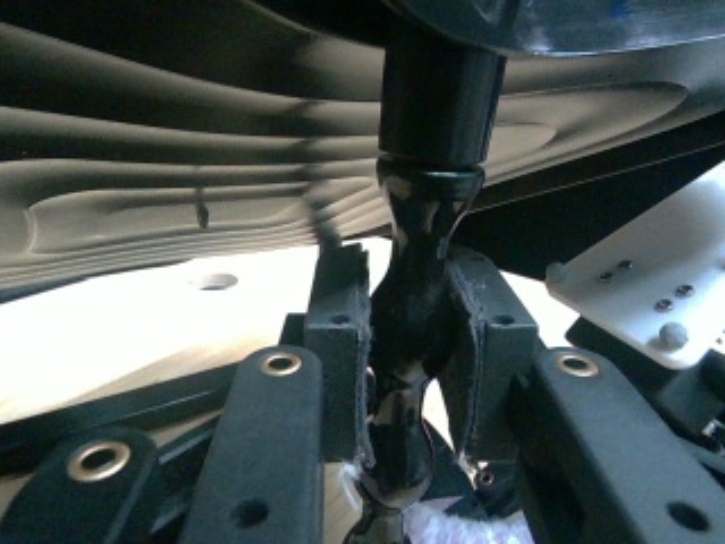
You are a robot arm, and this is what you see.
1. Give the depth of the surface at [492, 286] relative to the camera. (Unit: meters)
0.089 meters.
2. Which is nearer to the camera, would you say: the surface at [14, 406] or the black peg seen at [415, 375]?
The black peg seen at [415, 375].
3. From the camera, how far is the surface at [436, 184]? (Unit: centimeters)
7.7 centimeters.
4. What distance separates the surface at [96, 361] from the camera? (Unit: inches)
13.8 inches.
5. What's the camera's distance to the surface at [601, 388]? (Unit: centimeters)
6.8 centimeters.
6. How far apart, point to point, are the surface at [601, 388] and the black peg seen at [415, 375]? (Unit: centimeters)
3.3 centimeters.
